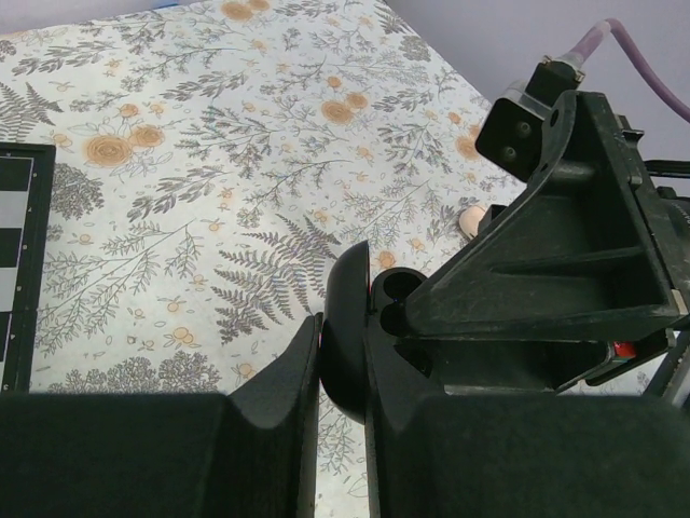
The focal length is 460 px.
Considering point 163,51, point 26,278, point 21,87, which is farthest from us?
point 163,51

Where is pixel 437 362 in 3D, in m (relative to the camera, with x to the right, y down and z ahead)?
(0.036, 0.040, 0.177)

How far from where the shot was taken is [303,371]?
0.311 ft

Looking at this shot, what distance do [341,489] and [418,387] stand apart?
12.09 inches

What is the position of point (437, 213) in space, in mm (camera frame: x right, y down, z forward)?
(107, -53, 535)

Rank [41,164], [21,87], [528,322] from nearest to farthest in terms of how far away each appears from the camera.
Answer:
[528,322]
[41,164]
[21,87]

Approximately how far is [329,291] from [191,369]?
0.260 metres

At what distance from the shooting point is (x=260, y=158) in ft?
1.629

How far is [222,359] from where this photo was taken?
14.85 inches

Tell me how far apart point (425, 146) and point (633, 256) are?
465 millimetres

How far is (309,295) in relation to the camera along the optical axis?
1.415ft

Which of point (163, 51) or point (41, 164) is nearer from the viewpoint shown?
point (41, 164)

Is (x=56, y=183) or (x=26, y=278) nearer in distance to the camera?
(x=26, y=278)

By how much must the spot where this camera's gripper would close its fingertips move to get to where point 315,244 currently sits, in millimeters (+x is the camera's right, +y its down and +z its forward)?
(-29, -35, 313)

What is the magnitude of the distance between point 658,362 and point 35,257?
2.067ft

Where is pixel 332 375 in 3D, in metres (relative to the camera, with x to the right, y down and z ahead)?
(-0.003, 0.032, 0.128)

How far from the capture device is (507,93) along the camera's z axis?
0.245 m

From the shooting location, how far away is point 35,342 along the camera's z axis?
12.83 inches

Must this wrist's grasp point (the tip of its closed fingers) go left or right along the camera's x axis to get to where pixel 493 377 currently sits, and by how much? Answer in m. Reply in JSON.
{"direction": "right", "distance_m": 0.060}

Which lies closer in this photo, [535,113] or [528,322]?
[528,322]

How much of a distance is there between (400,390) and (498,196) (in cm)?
54.0

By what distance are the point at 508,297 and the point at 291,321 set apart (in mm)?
284

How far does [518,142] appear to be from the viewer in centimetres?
25.0

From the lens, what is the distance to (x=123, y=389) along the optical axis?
344 millimetres

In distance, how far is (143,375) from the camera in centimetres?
35.3

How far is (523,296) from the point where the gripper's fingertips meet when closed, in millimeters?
59

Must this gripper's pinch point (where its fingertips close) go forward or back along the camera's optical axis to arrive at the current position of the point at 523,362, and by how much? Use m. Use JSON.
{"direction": "forward", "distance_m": 0.046}
